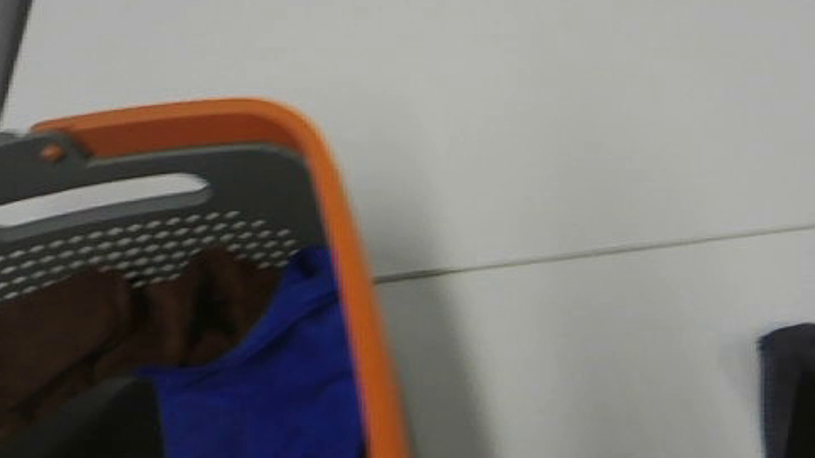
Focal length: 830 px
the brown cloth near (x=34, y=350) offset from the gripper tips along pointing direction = 30 cm
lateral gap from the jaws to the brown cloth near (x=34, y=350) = left by 23 cm
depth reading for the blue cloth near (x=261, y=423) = 45 cm
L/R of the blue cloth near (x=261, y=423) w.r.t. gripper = left
